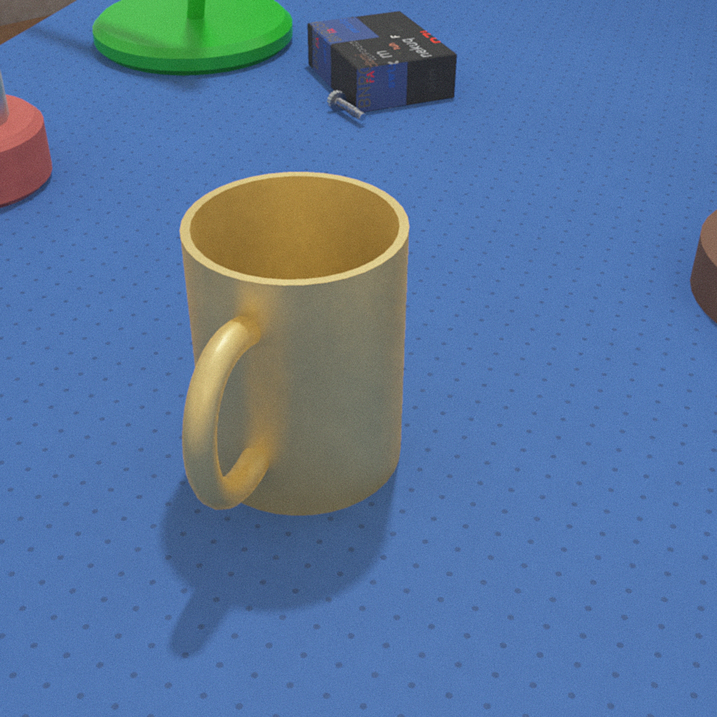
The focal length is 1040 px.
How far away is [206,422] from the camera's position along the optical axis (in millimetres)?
294

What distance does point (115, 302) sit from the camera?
0.46m

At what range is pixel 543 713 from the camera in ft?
0.97

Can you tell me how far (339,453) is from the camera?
0.34m

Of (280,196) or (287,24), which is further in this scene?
(287,24)

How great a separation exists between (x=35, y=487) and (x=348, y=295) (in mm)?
141

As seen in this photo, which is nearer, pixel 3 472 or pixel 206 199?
pixel 206 199

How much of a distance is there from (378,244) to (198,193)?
21.4 centimetres

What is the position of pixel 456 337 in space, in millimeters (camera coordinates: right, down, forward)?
(42, -9, 441)

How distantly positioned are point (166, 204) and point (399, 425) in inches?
8.91

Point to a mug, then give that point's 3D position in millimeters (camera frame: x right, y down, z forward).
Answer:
(294, 342), at (-19, -5, 313)

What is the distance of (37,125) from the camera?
0.53 metres

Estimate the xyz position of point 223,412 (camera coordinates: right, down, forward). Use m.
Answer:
(-0.044, 0.018, 0.341)

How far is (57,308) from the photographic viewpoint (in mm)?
457

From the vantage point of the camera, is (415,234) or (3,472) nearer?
(3,472)

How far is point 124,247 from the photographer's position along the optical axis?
499 mm

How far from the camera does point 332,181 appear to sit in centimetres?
35.5

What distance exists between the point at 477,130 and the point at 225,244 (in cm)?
29.1
